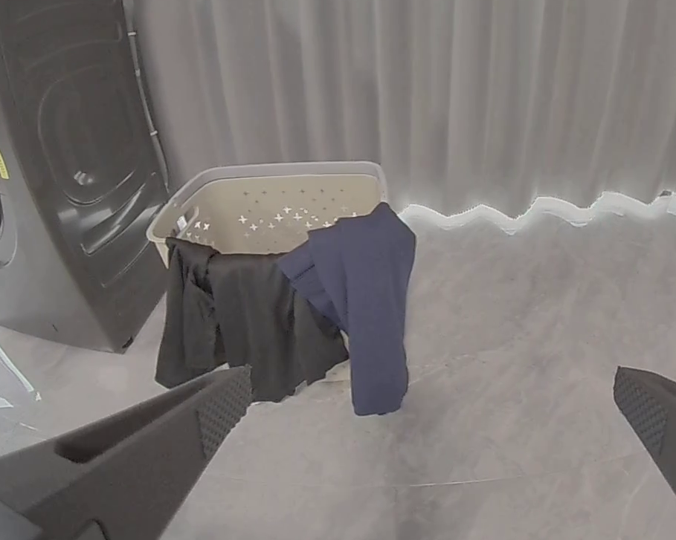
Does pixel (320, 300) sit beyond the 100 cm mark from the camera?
No.
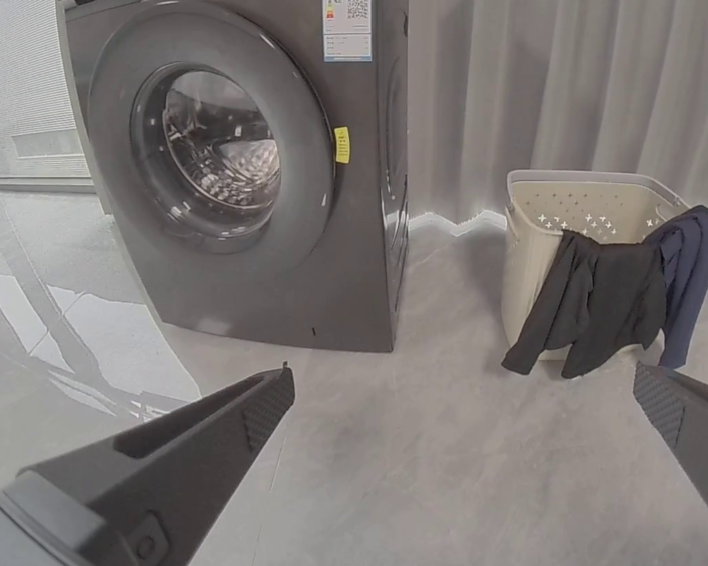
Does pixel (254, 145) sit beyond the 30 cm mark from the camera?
Yes.
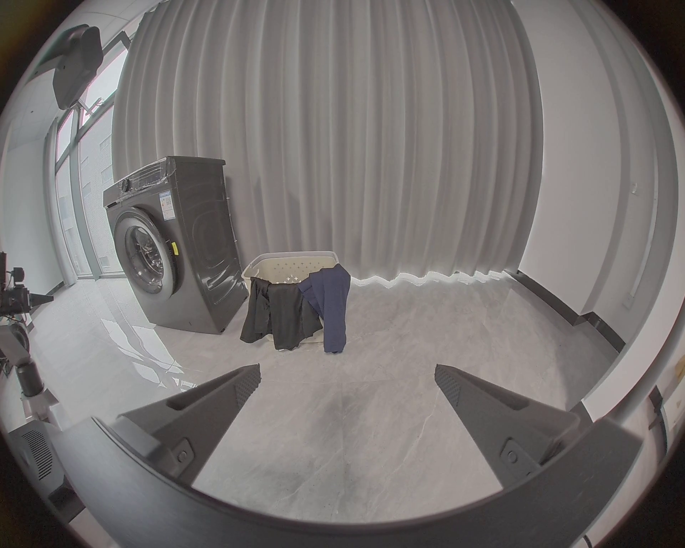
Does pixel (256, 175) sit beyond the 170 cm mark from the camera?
No.
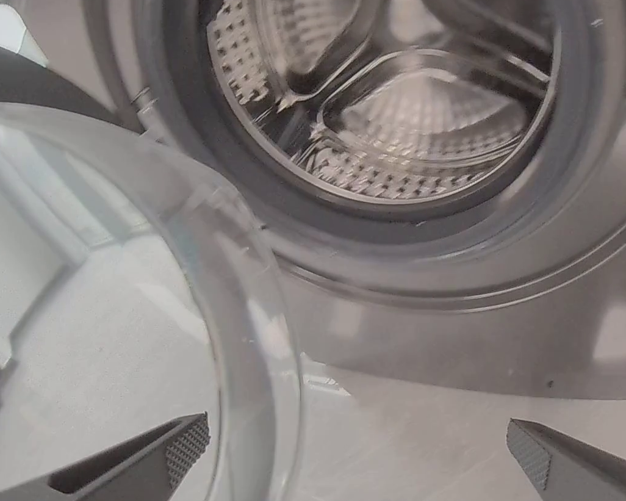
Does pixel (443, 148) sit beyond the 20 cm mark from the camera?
Yes.
